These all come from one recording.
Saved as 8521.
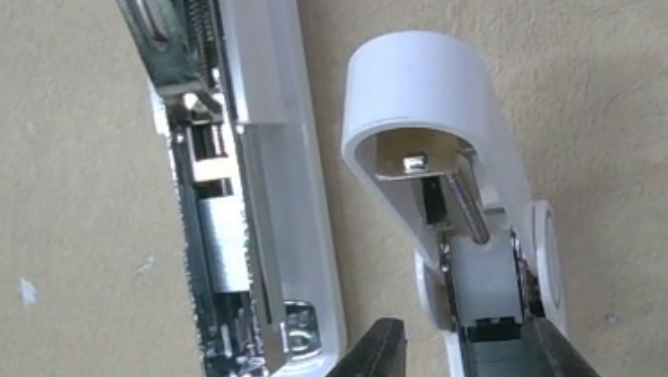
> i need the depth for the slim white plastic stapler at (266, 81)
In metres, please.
0.173 m.
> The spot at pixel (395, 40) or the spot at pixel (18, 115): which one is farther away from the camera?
The spot at pixel (18, 115).
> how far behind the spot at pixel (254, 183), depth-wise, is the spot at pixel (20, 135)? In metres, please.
0.050 m.
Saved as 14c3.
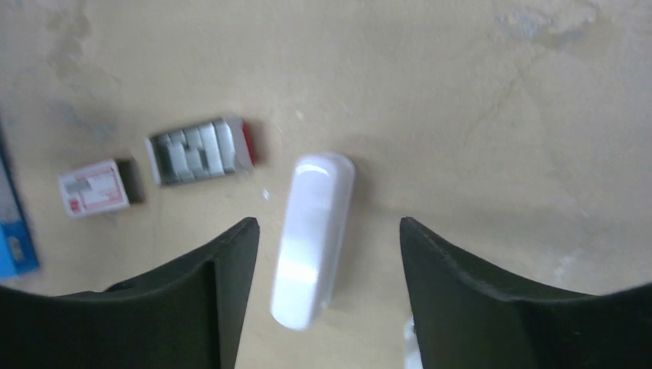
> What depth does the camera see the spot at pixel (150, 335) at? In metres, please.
0.061 m.
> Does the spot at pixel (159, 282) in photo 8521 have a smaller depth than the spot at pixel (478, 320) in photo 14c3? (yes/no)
No.
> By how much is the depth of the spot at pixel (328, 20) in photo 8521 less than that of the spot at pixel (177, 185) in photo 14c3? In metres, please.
0.070 m.
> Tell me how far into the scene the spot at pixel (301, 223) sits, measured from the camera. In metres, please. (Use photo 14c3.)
0.187 m.
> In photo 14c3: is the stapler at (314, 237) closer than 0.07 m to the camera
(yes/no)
No.
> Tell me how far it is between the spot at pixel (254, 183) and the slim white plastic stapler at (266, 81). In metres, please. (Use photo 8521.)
0.022 m.
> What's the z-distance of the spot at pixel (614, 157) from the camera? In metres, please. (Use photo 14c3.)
0.171 m.
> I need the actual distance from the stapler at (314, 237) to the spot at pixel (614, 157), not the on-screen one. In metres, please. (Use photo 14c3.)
0.163 m.
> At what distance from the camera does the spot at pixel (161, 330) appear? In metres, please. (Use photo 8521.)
0.210 m.
